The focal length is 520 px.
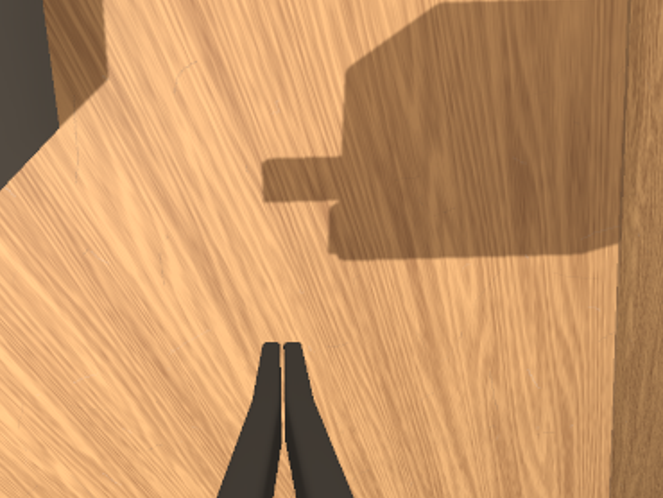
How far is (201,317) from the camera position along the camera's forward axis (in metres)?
0.187

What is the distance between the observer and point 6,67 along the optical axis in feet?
0.360

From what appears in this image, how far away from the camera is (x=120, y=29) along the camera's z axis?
0.440 feet

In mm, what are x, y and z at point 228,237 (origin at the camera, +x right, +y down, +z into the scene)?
(-35, -4, 171)

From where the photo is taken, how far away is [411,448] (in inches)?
9.48

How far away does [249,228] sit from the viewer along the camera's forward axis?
0.170 metres

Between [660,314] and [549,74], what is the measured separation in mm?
1523

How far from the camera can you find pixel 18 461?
221 mm

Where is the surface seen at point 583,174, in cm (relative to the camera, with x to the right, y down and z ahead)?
(7.7, -2.3, 17.3)

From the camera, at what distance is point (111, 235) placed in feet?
0.542

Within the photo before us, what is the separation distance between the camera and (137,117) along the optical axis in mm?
146

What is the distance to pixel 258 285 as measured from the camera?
0.182 meters

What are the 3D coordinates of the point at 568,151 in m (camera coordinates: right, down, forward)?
(0.071, -0.029, 0.168)
